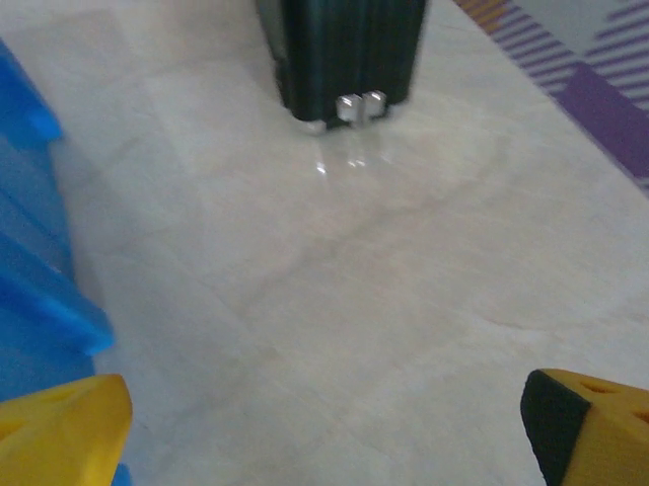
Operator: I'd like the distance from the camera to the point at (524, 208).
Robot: roughly 7.9 in
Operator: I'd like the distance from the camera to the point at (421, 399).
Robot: roughly 6.1 in
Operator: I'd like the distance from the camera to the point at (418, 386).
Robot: roughly 6.2 in
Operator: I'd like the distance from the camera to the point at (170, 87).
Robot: roughly 9.8 in
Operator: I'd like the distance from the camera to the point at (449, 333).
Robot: roughly 6.6 in
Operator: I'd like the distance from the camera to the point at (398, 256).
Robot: roughly 7.4 in
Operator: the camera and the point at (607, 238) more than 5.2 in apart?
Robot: yep
